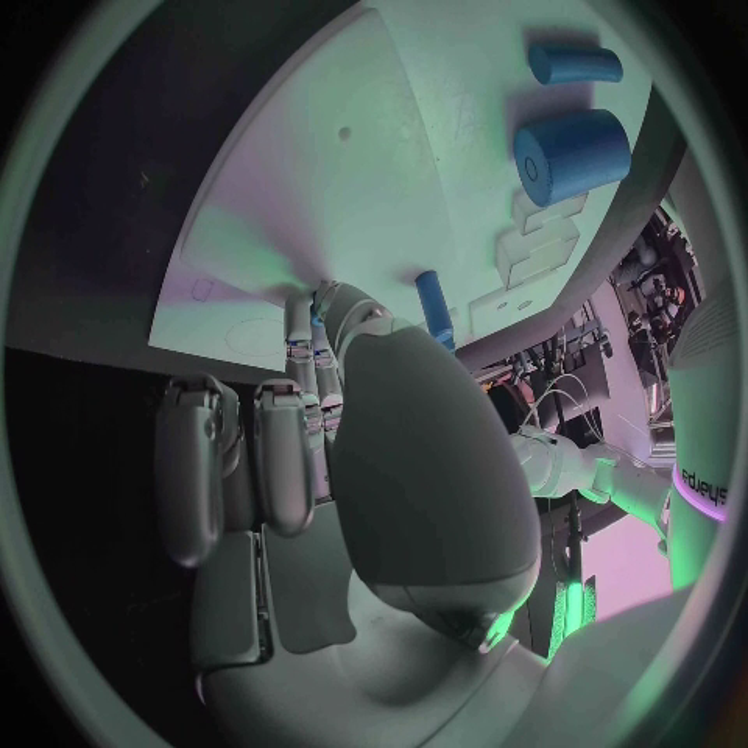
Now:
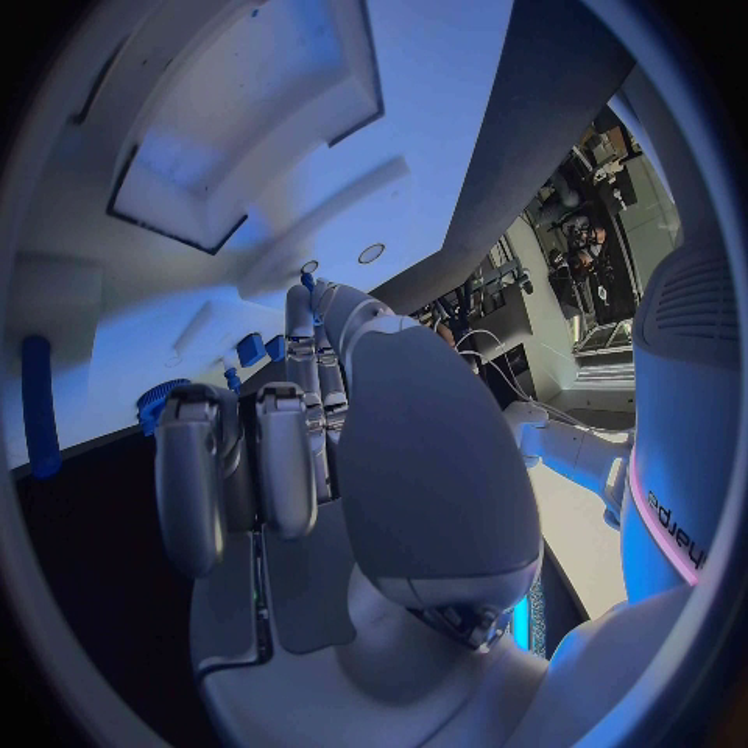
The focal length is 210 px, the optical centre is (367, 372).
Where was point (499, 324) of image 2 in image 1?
[578, 385]
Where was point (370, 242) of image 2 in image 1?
[526, 298]
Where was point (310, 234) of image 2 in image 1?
[514, 290]
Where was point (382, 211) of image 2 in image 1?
[539, 285]
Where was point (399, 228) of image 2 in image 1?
[539, 293]
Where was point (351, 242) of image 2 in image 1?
[521, 297]
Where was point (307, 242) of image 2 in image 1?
[510, 293]
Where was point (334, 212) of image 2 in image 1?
[525, 283]
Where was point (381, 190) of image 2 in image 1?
[544, 277]
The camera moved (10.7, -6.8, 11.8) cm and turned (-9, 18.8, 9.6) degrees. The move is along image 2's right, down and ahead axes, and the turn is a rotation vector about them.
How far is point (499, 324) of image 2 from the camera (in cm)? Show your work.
Match in image 1: (578, 385)
Lens distortion: too large to triangulate
Depth by eye ≈ 130.8 cm
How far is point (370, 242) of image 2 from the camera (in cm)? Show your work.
Match in image 1: (526, 298)
Lens distortion: too large to triangulate
Depth by eye ≈ 13.7 cm
